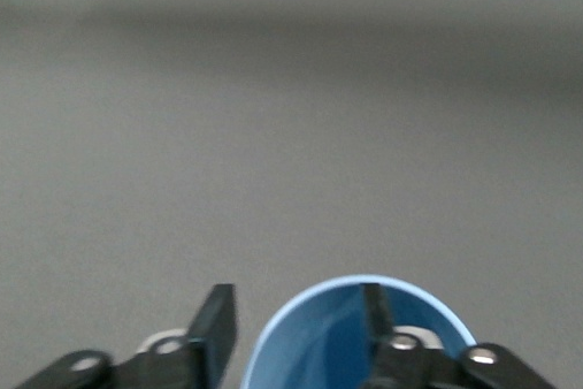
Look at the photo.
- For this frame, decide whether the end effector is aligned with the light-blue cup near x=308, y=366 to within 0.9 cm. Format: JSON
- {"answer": false}
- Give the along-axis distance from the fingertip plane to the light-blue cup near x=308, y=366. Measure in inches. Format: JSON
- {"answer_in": 0.5}
